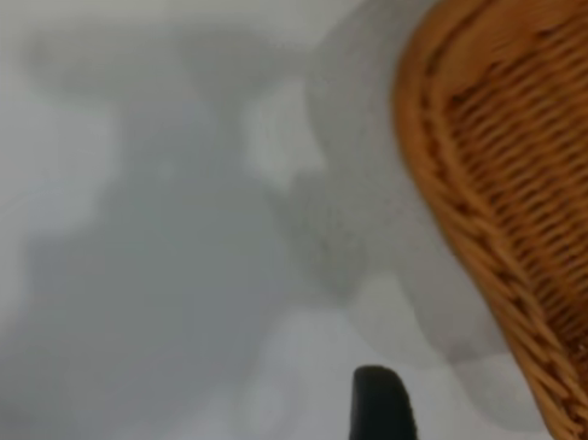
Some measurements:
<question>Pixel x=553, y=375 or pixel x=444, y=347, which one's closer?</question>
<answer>pixel x=553, y=375</answer>
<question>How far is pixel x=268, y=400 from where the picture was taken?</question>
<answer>12.3 inches</answer>
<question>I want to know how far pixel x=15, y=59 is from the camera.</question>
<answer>11.0 inches</answer>
